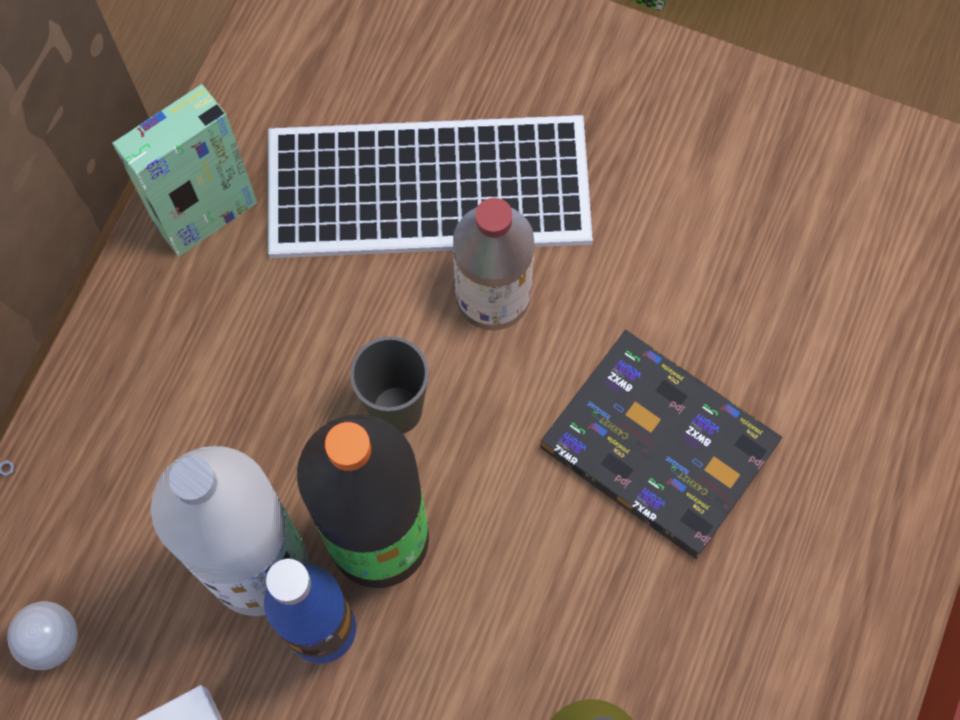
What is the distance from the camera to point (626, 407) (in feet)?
4.34

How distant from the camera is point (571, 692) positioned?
1269 millimetres

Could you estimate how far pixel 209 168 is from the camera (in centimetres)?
130.3

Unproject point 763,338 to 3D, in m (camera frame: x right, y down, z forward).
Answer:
(0.260, -0.020, 1.370)

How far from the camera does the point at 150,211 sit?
1.34m

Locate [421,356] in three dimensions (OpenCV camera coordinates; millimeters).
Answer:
(-49, -3, 1253)

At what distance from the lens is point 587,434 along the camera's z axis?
1.32 meters

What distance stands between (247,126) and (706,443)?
534 mm

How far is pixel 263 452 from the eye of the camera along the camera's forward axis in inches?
52.66

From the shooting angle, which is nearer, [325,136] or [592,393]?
[592,393]

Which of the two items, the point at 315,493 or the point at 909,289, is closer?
the point at 315,493

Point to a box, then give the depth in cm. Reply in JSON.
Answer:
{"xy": [660, 443], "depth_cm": 131.3}

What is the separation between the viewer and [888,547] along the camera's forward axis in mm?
1307

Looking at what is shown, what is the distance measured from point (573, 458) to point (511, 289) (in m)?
0.16

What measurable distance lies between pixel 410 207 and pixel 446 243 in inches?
1.93

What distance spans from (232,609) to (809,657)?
49.6cm

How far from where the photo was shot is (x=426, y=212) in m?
1.39
